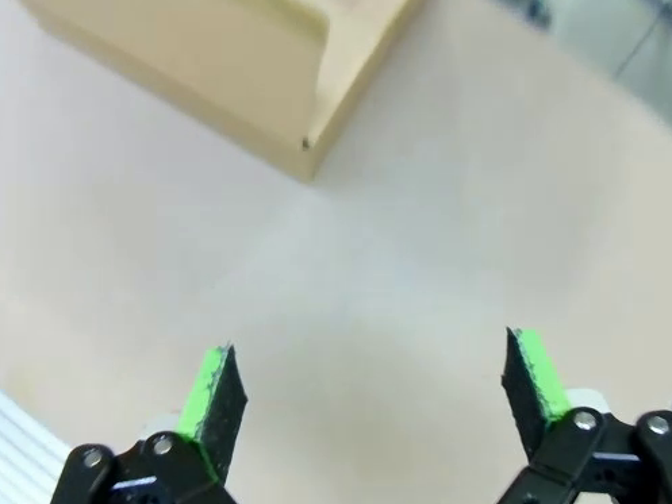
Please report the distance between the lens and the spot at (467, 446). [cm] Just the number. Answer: 42.0
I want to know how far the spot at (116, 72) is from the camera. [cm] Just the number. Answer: 43.0
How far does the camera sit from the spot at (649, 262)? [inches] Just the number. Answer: 17.4
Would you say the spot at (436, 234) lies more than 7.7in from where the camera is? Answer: Yes
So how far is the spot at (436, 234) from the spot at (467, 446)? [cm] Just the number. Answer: 19.9
